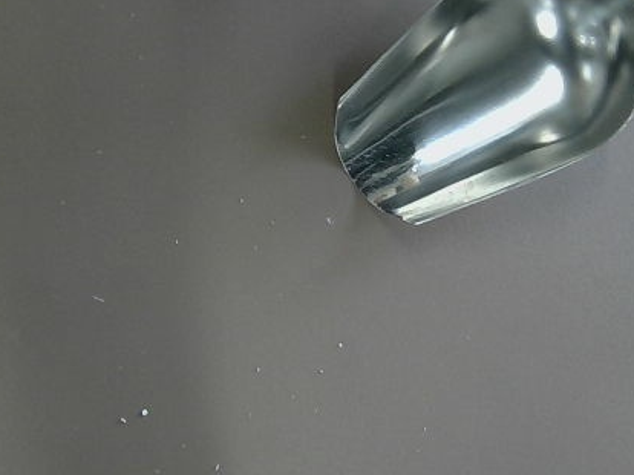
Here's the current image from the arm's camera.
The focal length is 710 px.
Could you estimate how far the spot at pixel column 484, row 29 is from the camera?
12.6 inches
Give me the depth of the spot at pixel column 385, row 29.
13.7 inches
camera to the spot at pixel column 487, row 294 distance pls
14.1 inches
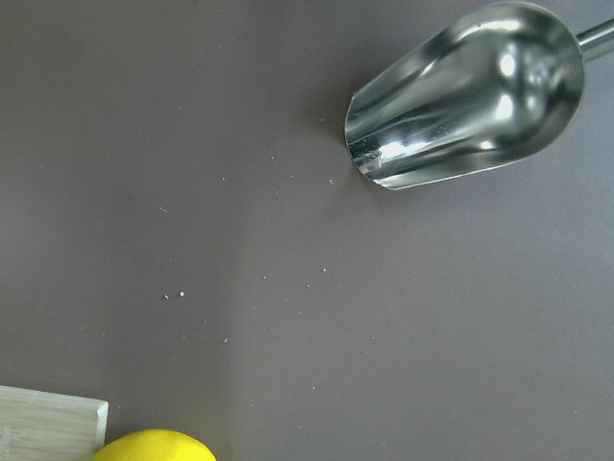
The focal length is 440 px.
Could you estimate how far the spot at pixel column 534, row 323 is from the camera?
13.0 inches
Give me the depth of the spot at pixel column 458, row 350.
12.9 inches
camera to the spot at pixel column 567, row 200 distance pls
12.8 inches
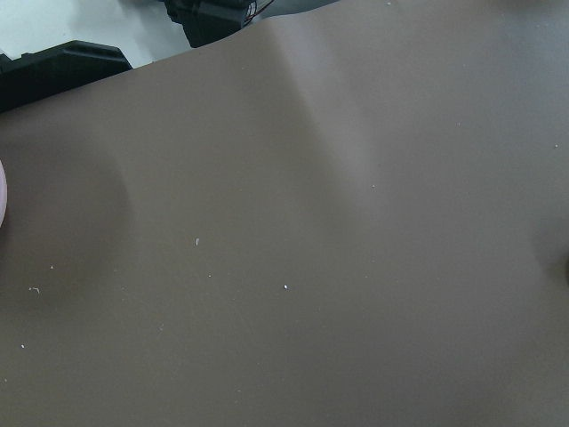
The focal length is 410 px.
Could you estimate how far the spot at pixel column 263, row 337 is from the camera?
16.0 inches
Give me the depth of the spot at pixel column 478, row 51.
17.9 inches
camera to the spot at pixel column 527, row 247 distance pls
16.7 inches
